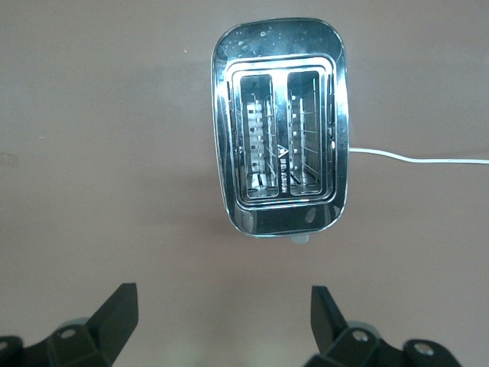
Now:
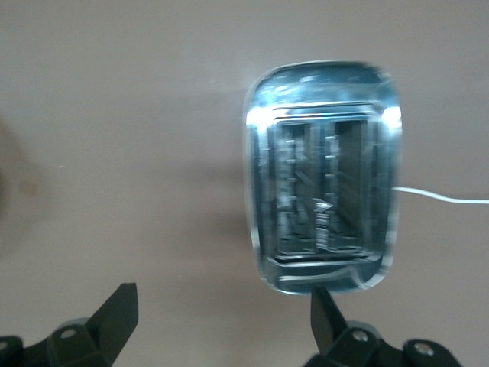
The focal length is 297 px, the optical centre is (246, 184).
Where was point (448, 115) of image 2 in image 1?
[406, 80]
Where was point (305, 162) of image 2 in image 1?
[265, 112]
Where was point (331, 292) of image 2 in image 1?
[295, 234]
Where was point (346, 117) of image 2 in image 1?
[300, 69]
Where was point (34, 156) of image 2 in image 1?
[15, 129]
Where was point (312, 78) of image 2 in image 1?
[266, 33]
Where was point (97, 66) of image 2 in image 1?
[73, 38]
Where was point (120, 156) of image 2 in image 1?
[99, 126]
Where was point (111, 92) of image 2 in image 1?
[88, 65]
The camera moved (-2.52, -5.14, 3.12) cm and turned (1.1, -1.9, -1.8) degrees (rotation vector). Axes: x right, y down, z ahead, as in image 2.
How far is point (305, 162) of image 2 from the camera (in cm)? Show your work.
Same point in image 1: (265, 112)
Lens distortion: small
With the camera's turn undone = (265, 112) rotated by (-1.1, 1.9, 1.8) degrees = (277, 119)
Shift in y = 119 - 162 = -43 px
Pixels from centre = 119 - 184 = -65 px
Depth = (focal length × move down - pixels from centre × move ahead) / shift = (297 × (-5.14) - (-65) × 3.12) / (-43) = (-1526.58 - (-202.8)) / (-43) = -1323.78 / (-43) = 30.8 cm
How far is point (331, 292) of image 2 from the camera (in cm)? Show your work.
Same point in image 1: (295, 234)
Lens distortion: small
With the camera's turn undone = (295, 234) rotated by (-1.1, 1.9, 1.8) degrees = (304, 242)
Shift in y = 242 - 292 = -50 px
Pixels from centre = 242 - 184 = 58 px
Depth = (focal length × move down - pixels from centre × move ahead) / shift = (297 × (-5.14) - 58 × 3.12) / (-50) = (-1526.58 - 180.96) / (-50) = -1707.54 / (-50) = 34.2 cm
